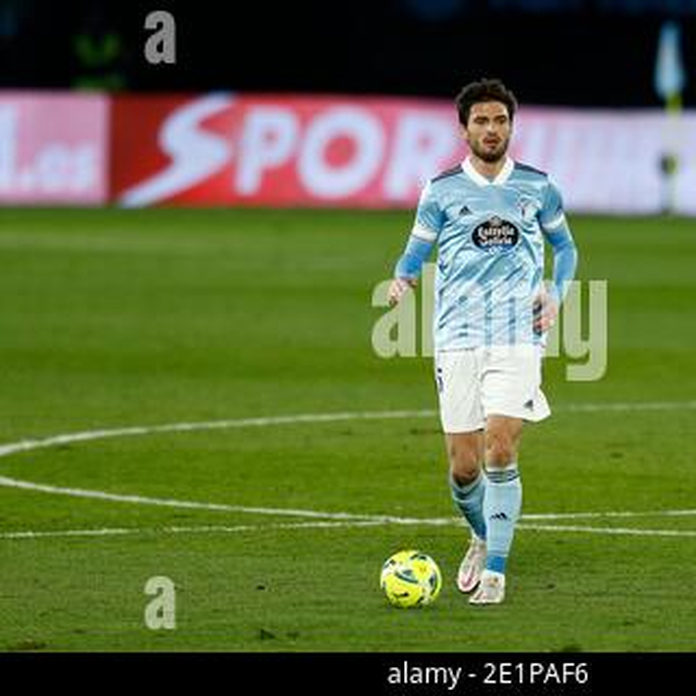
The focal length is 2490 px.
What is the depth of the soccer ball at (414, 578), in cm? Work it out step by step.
Edge pixels: (379, 578), (442, 578)
Actual span ≈ 27.5 cm
Span in pixels = 442 - 379 = 63 px
Distance = focal length * actual span / span in pixels = 2490 * 27.5 / 63 = 1086.9 cm
